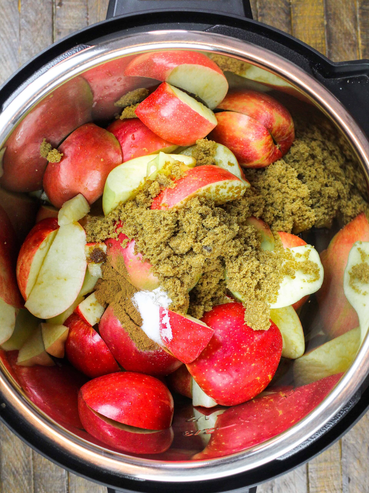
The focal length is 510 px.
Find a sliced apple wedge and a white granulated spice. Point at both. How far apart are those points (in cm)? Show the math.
Sliced apple wedge: at (60, 273), depth ≈ 34.3 cm
White granulated spice: at (151, 311), depth ≈ 33.3 cm
Difference in the image plane ≈ 6.6 cm
Depth difference = 34.3 - 33.3 = 1.0 cm
Total distance = √(difference in the image plane² + depth difference²) = √(6.6² + 1.0²) = 6.7 cm
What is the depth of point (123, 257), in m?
0.336
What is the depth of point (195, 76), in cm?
32.3
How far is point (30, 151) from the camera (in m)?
0.330
